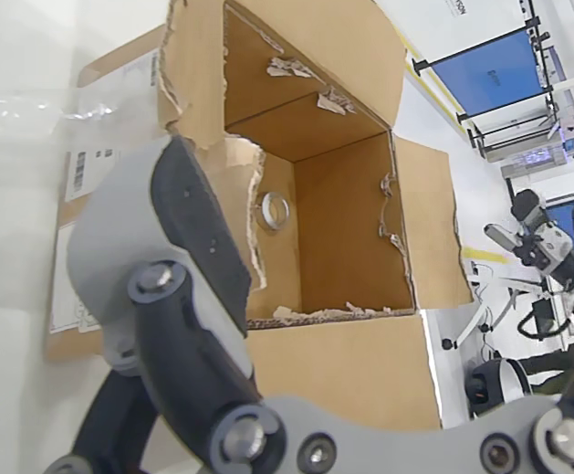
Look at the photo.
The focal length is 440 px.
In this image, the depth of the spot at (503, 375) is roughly two hundred sixty-five centimetres.
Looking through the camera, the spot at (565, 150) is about five hundred forty-three centimetres away.
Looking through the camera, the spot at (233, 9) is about thirty-four centimetres away.
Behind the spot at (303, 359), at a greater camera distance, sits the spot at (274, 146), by twenty-seven centimetres.
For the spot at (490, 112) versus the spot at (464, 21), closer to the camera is the spot at (464, 21).
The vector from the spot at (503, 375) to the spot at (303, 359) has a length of two hundred seventy-nine centimetres.
